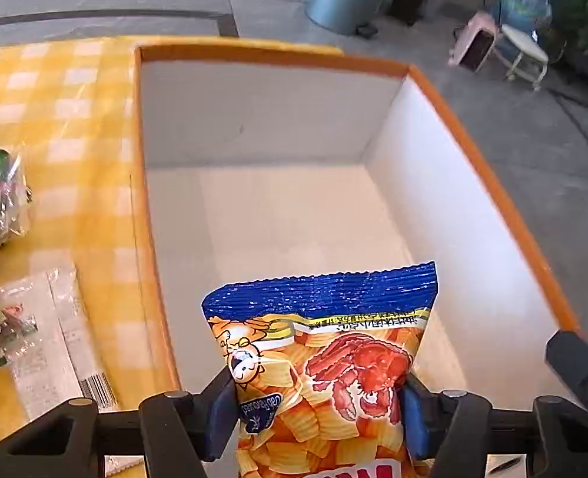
the yellow checked cloth at 82,73 depth value - 369 millimeters
estimated depth of the spot at pixel 59,51 - 382 millimeters
depth to the spot at pixel 255,22 - 1323 millimeters
viewer distance to the spot at pixel 282,335 - 121 millimeters
closer to camera (the spot at pixel 228,266 vs the spot at pixel 531,35) - The spot at pixel 228,266
camera depth of the spot at pixel 509,129 - 1393 millimeters
the spot at pixel 348,400 depth from viewpoint - 111 millimeters
